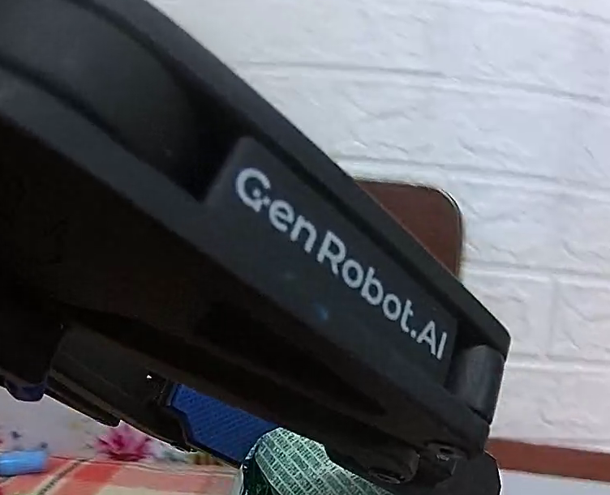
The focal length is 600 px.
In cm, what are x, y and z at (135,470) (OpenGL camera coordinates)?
(-14.4, -17.7, -45.9)

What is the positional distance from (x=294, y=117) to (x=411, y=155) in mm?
98

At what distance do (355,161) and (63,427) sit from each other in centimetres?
34.2

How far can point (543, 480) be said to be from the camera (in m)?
0.271

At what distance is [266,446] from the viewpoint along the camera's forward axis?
0.460 ft

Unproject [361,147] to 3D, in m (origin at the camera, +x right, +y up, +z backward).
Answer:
(0.043, 0.081, -0.476)

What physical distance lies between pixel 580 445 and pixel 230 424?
442 mm

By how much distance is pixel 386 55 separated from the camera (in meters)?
0.468

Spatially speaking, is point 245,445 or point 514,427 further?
point 514,427

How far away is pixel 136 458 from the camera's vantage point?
0.488m

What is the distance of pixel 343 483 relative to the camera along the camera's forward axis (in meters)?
0.118

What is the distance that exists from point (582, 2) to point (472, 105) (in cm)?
14.1

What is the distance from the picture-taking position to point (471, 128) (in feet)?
1.530

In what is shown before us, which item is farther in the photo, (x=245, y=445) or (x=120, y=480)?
(x=120, y=480)

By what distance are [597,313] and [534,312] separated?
0.057 meters

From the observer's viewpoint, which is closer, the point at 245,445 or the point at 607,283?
the point at 245,445

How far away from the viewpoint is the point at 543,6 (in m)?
0.451

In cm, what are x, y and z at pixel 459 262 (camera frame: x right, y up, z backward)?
(11.9, -1.0, -45.5)

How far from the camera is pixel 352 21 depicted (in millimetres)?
469

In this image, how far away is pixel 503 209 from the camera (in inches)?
18.45

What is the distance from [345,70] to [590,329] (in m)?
0.298
